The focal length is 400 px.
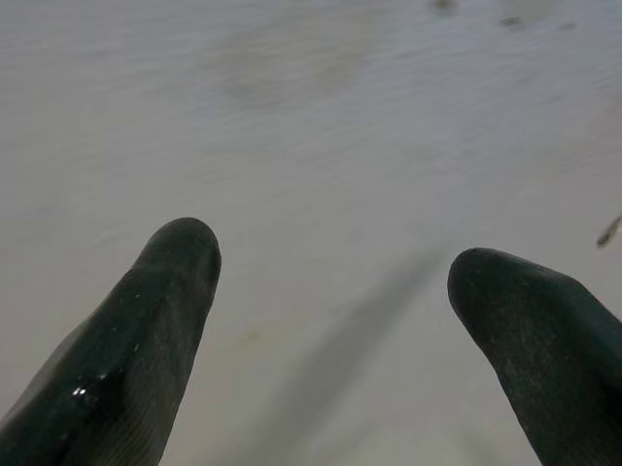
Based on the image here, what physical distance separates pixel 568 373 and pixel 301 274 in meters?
0.194

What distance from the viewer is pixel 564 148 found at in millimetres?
226

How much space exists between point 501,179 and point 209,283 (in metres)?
0.199

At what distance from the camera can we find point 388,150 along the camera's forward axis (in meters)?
0.211

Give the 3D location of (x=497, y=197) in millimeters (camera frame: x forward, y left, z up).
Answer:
(240, -113, 22)

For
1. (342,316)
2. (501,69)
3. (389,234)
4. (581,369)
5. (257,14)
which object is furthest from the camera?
(342,316)

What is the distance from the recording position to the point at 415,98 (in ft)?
0.644

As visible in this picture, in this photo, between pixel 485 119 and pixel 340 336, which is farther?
pixel 340 336

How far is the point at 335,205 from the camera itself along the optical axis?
0.226m

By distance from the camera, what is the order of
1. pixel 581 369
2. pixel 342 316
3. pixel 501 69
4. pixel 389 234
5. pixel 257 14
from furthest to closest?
1. pixel 342 316
2. pixel 389 234
3. pixel 501 69
4. pixel 257 14
5. pixel 581 369

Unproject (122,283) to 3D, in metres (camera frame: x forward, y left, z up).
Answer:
(0.071, 0.034, -0.009)

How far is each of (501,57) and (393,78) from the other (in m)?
0.055

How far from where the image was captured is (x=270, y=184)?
21.1cm

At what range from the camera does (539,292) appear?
2.85 inches

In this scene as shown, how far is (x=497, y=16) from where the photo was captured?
0.591 ft

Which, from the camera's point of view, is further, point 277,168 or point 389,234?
point 389,234

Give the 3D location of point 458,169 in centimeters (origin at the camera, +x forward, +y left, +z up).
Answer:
(22.5, -8.3, 3.6)

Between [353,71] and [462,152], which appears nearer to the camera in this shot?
[353,71]

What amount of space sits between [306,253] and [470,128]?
0.117 metres

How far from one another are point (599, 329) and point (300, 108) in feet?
0.515

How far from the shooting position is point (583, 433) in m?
0.062

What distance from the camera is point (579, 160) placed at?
0.761 feet

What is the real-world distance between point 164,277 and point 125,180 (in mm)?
144
